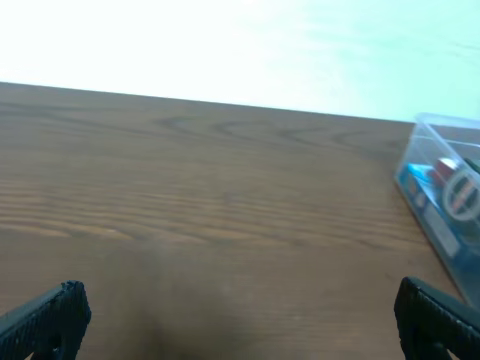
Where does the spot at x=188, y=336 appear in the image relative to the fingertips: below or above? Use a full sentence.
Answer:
The spot at x=188, y=336 appears below the fingertips in the image.
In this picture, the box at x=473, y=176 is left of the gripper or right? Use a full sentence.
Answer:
In the photo, the box at x=473, y=176 is found to the right of the gripper.
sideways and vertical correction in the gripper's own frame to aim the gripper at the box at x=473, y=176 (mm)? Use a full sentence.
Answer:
Aligning the claw with the box at x=473, y=176 in the gripper's own frame takes 240 millimeters right and 66 millimeters down.
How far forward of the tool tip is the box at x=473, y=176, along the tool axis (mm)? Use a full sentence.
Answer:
Counting only the direction the gripper points, the box at x=473, y=176 is ahead of the jaw tips by 222 millimeters.
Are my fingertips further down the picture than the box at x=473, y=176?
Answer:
Yes.
